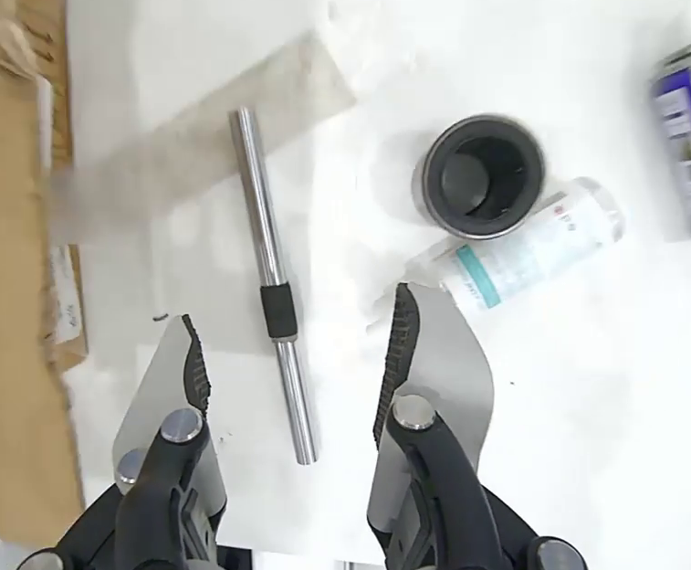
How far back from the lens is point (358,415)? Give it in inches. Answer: about 11.9 inches
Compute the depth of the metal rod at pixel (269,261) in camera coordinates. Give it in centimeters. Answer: about 27.8 centimeters
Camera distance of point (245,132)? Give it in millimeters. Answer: about 266 millimeters
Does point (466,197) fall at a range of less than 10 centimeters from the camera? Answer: no
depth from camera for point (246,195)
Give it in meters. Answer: about 0.274 meters
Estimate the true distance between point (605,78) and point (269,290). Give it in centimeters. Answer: about 23.4 centimeters
